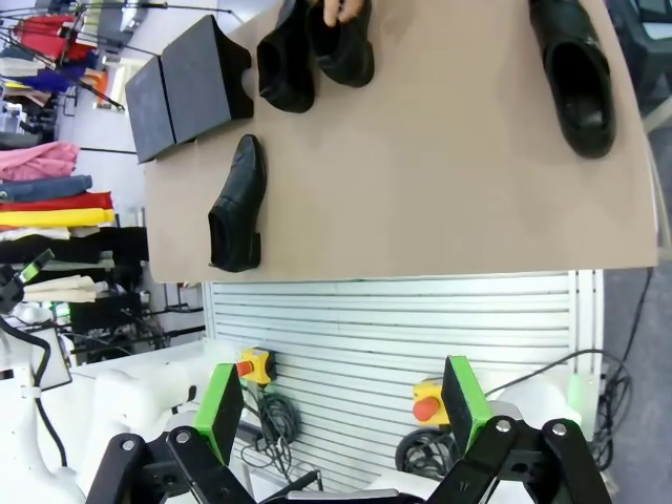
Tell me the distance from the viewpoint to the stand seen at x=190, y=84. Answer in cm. 73.4 cm.
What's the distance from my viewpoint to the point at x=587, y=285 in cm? 51.5 cm.
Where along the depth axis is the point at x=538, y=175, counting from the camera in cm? 43.8 cm.
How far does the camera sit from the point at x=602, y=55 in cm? 30.7 cm.
